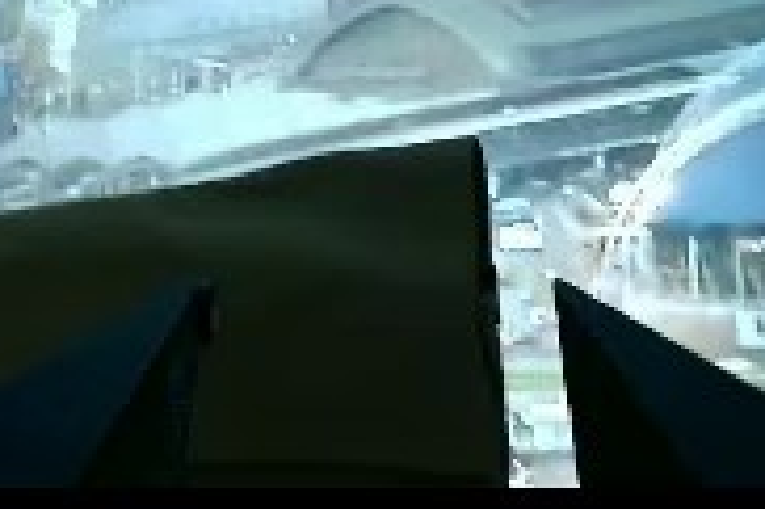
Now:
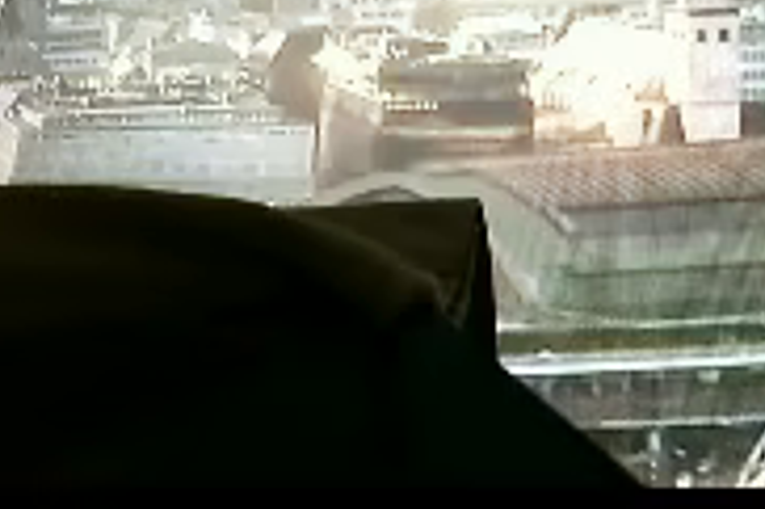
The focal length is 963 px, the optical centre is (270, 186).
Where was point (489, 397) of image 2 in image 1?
on the gripper
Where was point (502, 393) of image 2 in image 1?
on the gripper
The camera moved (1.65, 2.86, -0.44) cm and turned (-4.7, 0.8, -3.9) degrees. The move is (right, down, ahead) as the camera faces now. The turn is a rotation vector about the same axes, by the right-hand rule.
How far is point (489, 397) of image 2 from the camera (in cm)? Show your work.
Same point in image 1: it moves with the camera, so can't triangulate
Depth by eye ≈ 11.7 cm
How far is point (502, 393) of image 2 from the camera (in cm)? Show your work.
Same point in image 1: it moves with the camera, so can't triangulate
Depth by eye ≈ 11.8 cm
